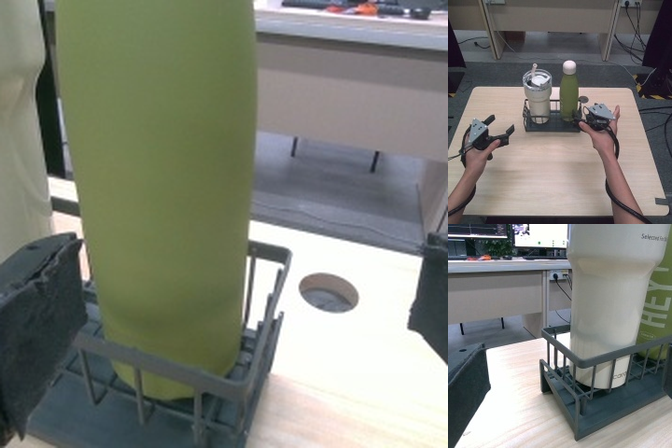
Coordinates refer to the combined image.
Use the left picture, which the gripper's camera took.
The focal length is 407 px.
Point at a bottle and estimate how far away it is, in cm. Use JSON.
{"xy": [161, 187], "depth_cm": 13.1}
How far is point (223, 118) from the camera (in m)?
0.13
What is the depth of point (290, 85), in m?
1.42
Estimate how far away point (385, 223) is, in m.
1.65
